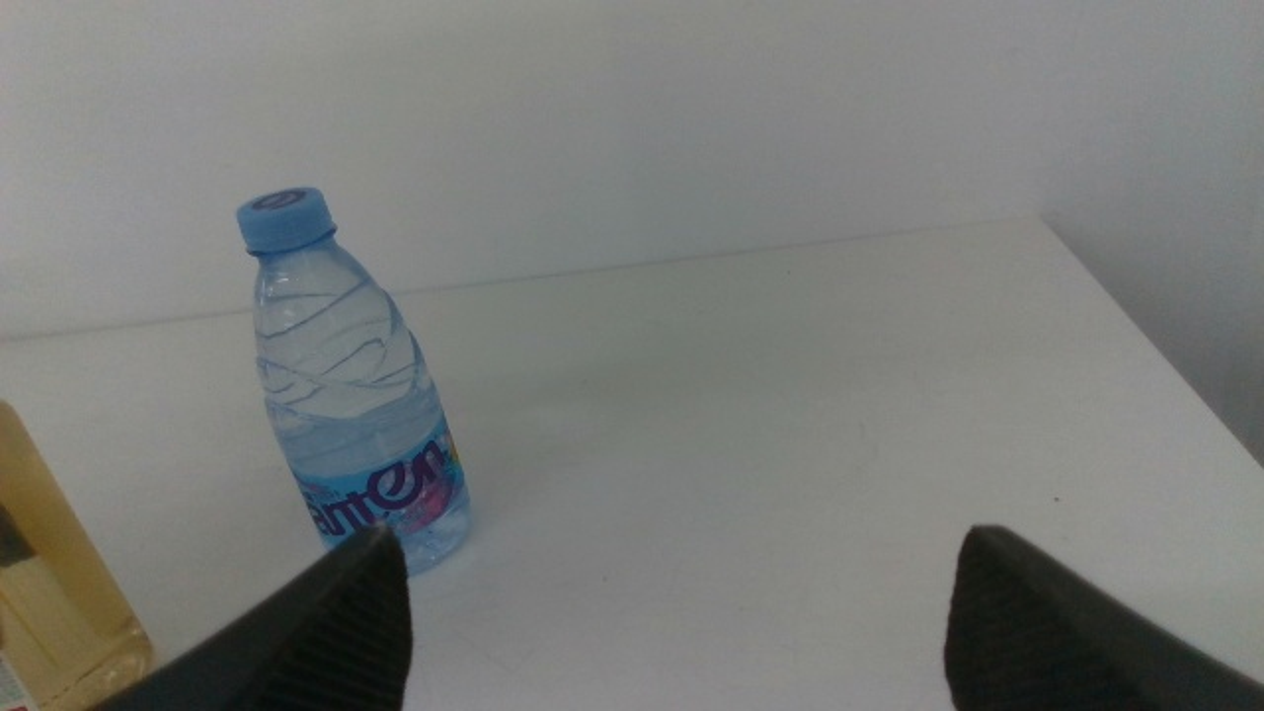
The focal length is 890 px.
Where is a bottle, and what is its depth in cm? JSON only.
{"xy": [358, 417], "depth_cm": 34.4}
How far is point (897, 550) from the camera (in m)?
0.353
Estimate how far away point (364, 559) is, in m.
0.104
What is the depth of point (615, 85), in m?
0.576
